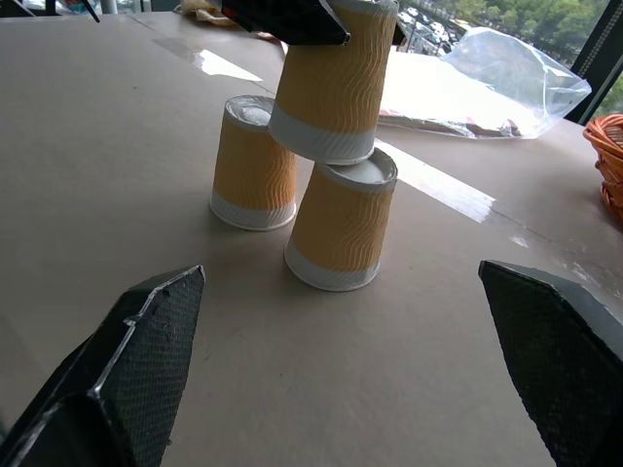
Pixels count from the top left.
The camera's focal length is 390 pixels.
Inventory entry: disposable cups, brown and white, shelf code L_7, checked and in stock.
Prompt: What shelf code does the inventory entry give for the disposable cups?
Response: The shelf code given is L_7.

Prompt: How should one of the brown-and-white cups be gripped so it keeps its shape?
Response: Hold it gently by the sides, without squeezing hard enough to crush it.

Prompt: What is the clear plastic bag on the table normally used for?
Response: It is normally used for holding or carrying things.

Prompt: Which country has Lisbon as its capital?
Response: Portugal

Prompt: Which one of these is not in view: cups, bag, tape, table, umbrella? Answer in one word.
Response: Umbrella

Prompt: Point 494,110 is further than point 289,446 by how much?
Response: 0.388 m.

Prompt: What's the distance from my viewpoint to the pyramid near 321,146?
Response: 0.211 m.

